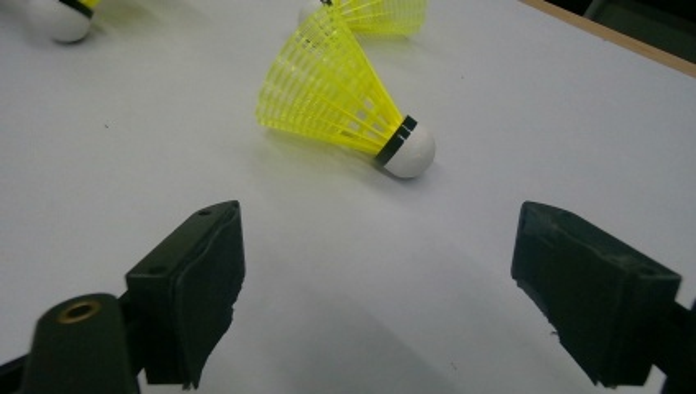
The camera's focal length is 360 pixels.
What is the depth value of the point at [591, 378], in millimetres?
about 74mm

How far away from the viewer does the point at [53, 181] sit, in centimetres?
about 14.8cm

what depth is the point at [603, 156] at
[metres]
about 0.215m

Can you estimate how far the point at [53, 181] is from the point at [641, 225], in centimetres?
about 27.7cm

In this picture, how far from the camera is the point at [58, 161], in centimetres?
about 15.5cm

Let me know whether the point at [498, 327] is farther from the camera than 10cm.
yes

